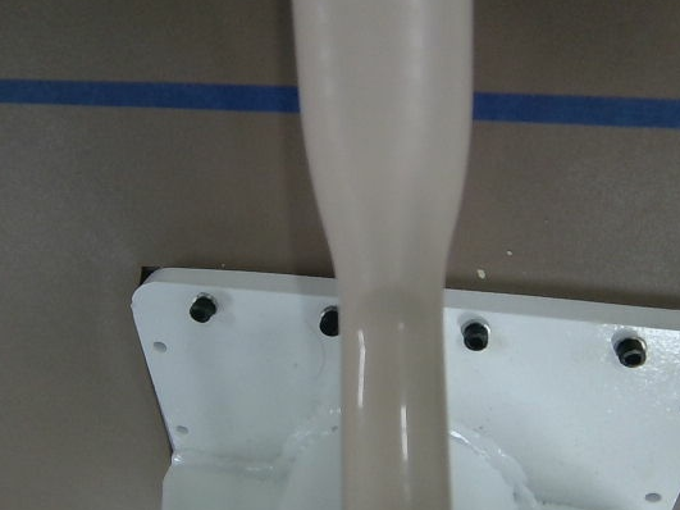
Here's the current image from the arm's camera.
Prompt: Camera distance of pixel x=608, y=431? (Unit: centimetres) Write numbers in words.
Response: Twenty-six centimetres

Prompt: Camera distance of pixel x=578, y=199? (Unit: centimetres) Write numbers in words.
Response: Twenty-two centimetres

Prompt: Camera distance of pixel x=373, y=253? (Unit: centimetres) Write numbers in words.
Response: Seventeen centimetres

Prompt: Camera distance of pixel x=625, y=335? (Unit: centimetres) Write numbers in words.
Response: Twenty-three centimetres

